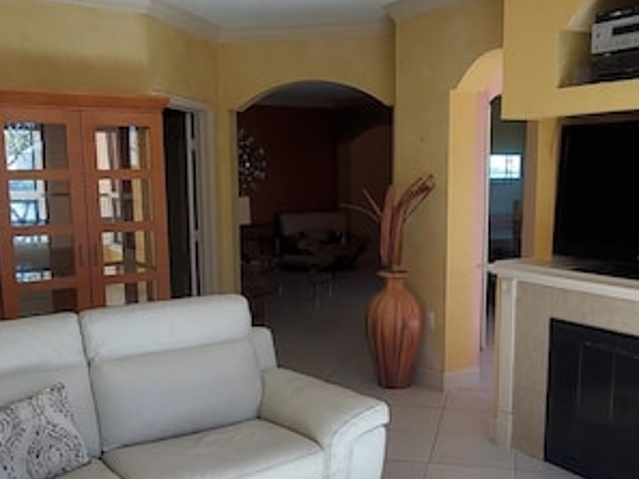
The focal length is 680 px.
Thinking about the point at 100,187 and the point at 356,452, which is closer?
the point at 356,452

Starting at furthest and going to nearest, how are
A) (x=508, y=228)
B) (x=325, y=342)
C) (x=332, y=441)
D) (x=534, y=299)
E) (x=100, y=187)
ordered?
(x=508, y=228) → (x=325, y=342) → (x=100, y=187) → (x=534, y=299) → (x=332, y=441)

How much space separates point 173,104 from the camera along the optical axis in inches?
200

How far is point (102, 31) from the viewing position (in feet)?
15.0

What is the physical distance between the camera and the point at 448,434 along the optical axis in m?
3.80

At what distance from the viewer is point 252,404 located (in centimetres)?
298

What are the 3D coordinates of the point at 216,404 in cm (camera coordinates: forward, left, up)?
(289, 43, -71)

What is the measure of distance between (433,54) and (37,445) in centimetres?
329

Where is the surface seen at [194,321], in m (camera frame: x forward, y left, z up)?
(3.06, 0.55, -0.37)

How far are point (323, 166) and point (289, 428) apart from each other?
7741 mm

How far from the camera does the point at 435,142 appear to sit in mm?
4484

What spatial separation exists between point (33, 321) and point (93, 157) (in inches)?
60.8

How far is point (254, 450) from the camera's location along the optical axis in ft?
8.39

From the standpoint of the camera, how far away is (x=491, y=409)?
13.7ft

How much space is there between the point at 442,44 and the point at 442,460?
2.57 meters

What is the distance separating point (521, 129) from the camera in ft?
30.2

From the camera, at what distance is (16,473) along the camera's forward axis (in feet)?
7.62

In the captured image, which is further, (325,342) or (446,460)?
(325,342)

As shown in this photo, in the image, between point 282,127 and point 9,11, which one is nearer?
point 9,11

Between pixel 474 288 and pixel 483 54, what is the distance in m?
1.61

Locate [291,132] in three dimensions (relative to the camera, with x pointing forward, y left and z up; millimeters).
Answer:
(10003, 387, 1565)

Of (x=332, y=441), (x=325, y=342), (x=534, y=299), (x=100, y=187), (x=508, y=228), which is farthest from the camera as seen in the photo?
(x=508, y=228)

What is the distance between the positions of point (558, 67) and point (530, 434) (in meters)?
1.86
